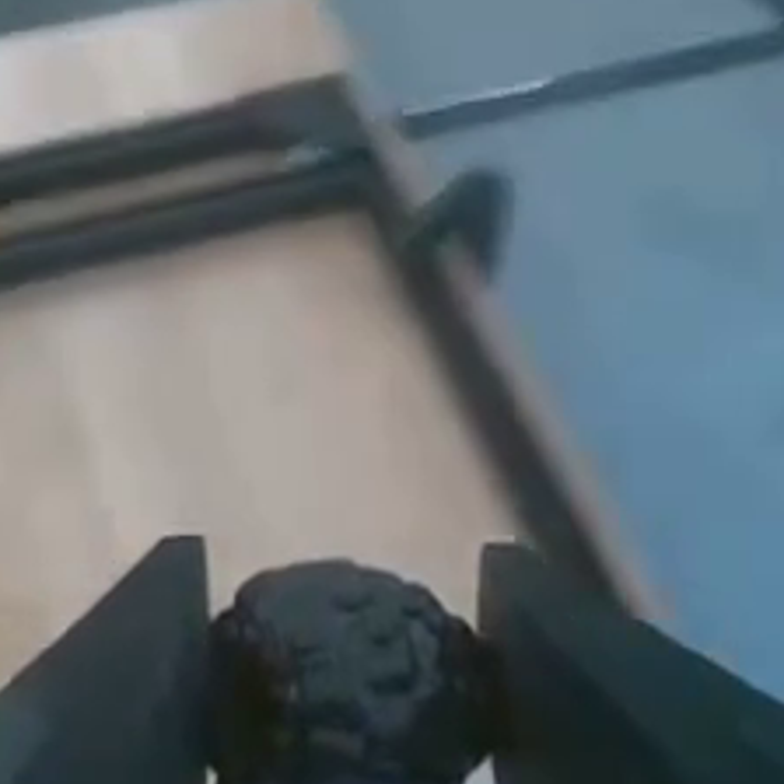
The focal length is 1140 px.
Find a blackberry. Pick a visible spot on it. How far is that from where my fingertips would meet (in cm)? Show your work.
Where the fingertips would meet: at (338, 624), depth: about 10.9 cm
Blackberry: at (348, 663), depth: about 9.2 cm
Forward = object depth - fingertip depth = 9.2 - 10.9 = -1.7 cm
Right of the fingertips: about -0.1 cm
Down from the fingertips: about 0.0 cm
Distance = sqrt(forward^2 + right^2 + down^2) = sqrt((-1.7)^2 + (-0.1)^2 + 0.0^2) = 1.7 cm
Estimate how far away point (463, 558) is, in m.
0.452
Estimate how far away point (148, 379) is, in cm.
50.9
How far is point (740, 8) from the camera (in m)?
1.967
